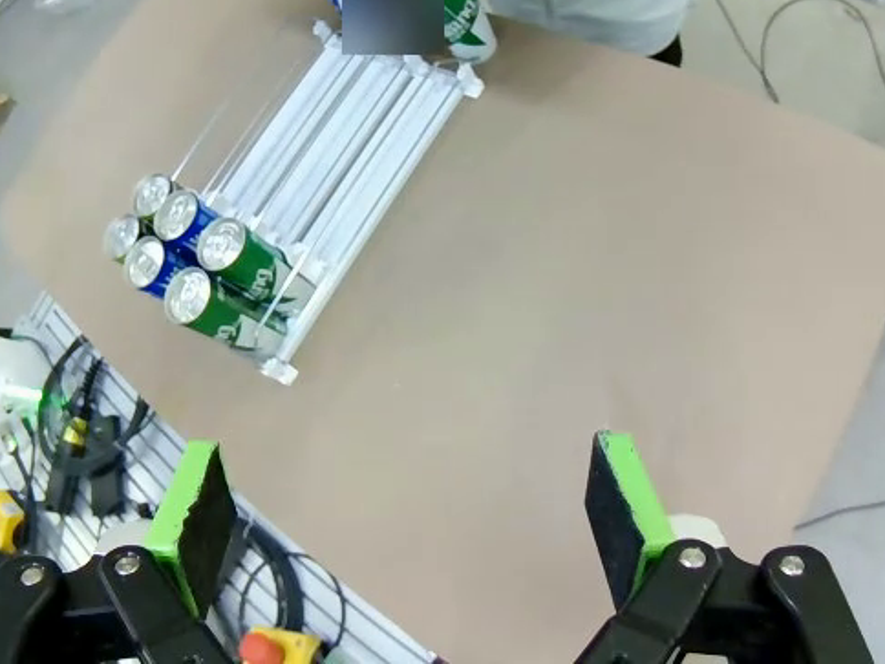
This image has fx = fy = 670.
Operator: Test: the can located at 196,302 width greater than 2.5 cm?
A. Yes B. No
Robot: A
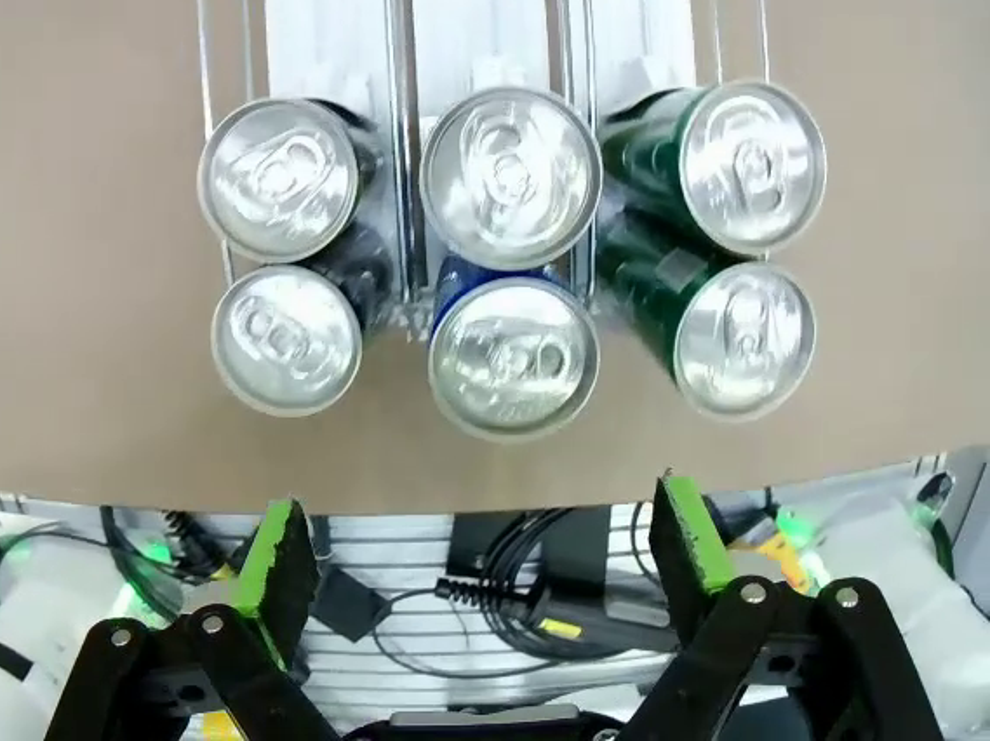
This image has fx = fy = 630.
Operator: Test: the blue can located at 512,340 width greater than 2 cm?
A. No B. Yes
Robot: B
